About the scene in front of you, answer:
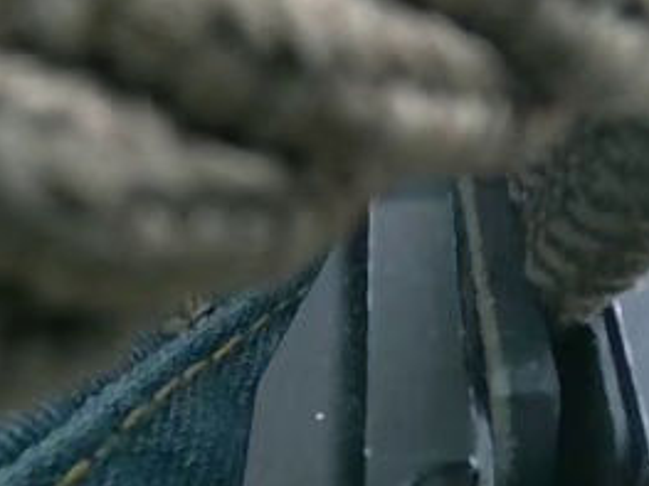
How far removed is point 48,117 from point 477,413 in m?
0.033

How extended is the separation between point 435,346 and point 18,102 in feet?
0.106

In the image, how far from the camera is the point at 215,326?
92 millimetres

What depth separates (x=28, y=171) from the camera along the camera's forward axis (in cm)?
4.1

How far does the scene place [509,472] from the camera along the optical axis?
0.203 feet

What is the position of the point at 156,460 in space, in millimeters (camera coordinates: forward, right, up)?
(89, -15, -19)

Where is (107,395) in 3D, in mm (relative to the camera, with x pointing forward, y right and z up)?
(89, -19, -13)

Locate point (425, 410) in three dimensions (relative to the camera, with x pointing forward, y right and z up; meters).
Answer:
(0.060, 0.006, -0.010)

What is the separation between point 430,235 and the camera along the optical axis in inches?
2.78

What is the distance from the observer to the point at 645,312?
0.064m

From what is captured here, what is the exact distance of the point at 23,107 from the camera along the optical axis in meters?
0.041

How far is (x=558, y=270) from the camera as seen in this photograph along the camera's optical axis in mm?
63

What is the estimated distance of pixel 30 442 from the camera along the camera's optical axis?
84mm

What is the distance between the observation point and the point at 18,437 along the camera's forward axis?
8.4 centimetres
